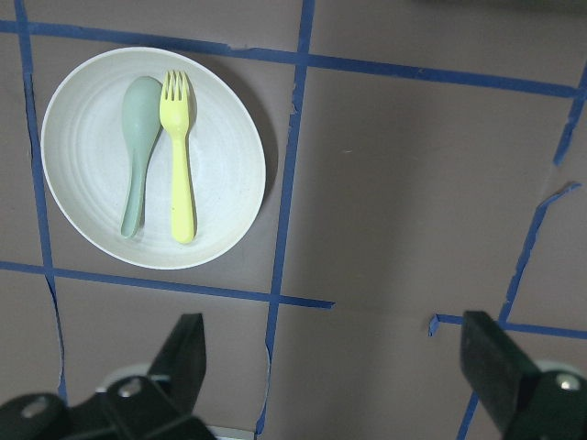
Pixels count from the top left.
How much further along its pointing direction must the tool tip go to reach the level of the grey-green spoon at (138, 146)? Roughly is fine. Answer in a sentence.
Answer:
Projected onto the approach axis, the distance from the fingertips to the grey-green spoon at (138, 146) comes to 234 mm.
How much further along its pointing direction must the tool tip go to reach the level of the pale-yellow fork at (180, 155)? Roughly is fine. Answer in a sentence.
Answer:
Projected onto the approach axis, the distance from the fingertips to the pale-yellow fork at (180, 155) comes to 241 mm.
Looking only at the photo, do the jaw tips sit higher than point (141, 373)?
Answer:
Yes.
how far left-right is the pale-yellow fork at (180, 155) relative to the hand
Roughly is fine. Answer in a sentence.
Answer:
The side-to-side move that centers the gripper on the pale-yellow fork at (180, 155) is 126 mm to the left.
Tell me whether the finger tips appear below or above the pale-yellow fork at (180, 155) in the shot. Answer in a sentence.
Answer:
In the shot, the finger tips are below the pale-yellow fork at (180, 155).
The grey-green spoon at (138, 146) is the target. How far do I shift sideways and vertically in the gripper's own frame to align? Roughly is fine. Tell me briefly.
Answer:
Shift 161 mm to the left and 55 mm up.
